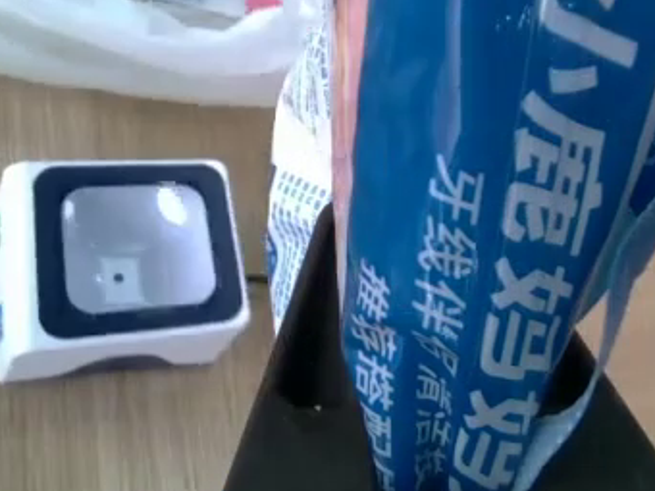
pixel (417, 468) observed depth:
0.068 meters.
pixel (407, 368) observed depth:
0.064 meters.
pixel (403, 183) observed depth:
0.055 meters.
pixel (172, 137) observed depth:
0.396 meters.
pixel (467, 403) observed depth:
0.063 meters.
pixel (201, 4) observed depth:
0.443 meters.
